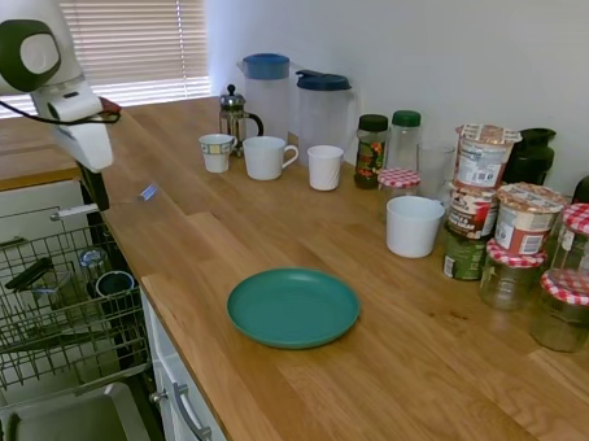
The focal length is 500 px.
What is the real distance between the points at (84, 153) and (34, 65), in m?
0.132
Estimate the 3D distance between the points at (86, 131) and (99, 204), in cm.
17.1
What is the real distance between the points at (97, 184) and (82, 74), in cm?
17.7
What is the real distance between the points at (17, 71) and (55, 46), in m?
0.078
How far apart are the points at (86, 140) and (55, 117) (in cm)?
5.5
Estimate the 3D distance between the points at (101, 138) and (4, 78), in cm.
14.7
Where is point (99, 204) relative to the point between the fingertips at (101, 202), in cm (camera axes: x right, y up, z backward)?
0.0, -0.4, 1.3
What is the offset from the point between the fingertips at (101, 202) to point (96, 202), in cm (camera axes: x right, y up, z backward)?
-0.3, -0.3, 1.7
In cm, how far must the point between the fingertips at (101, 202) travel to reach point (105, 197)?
1.9
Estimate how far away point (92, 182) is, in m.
0.842
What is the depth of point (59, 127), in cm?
81.9
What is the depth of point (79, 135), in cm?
72.5
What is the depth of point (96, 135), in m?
0.738
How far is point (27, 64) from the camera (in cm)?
63.8
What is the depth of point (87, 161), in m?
0.745
